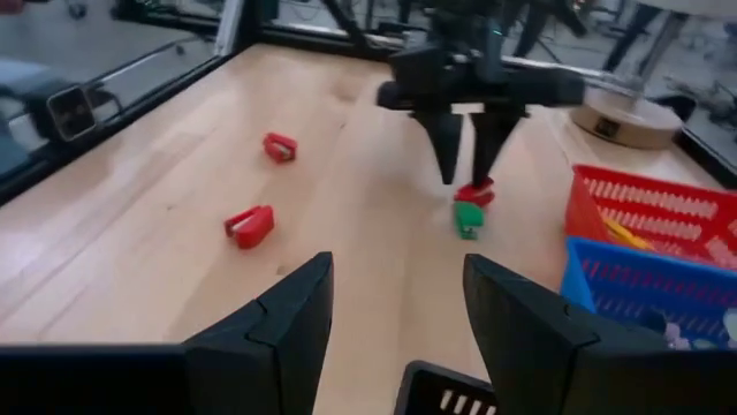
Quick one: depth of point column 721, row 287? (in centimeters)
24.5 centimeters
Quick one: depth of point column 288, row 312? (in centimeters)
6.8 centimeters
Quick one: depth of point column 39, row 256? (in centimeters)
26.0 centimeters
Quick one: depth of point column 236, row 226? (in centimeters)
28.6 centimeters
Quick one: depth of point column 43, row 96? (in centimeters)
32.6 centimeters
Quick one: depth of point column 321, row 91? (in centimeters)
55.5 centimeters
